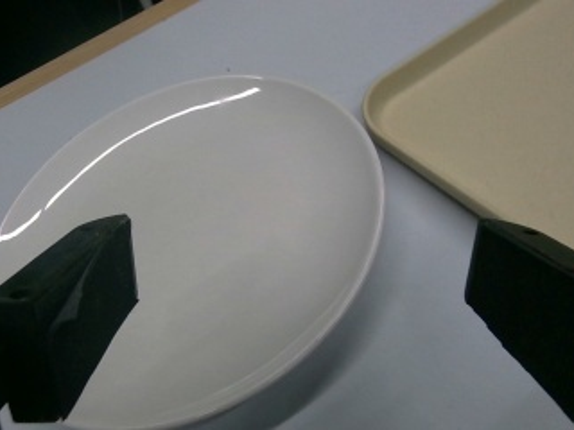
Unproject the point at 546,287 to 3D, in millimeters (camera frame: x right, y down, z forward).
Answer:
(48, 14, 75)

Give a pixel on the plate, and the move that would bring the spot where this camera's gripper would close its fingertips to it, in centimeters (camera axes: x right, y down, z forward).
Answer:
(198, 235), offset (-4.7, 0.3, 7.7)

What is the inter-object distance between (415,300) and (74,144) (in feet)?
0.706

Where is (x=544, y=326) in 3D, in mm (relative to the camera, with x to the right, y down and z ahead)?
(49, 21, 76)

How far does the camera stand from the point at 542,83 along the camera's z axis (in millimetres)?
202

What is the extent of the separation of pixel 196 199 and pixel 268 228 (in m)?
0.046

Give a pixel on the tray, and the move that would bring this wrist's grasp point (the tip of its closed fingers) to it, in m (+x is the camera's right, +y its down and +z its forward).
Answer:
(531,117), offset (0.114, -0.054, 0.077)

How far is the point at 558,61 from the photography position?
0.209 m

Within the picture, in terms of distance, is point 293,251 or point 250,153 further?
point 250,153

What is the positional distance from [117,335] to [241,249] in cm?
6.6

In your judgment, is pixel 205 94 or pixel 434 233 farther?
pixel 205 94

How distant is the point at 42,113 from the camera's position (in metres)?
0.294

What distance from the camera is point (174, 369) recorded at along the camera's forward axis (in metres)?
0.152

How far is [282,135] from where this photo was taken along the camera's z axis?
8.68 inches

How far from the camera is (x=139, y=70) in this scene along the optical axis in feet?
0.979

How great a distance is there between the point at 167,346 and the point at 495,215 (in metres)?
0.143

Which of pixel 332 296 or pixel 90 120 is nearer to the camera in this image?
pixel 332 296

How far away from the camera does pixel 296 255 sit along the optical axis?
0.174m

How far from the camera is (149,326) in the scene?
16.6 cm
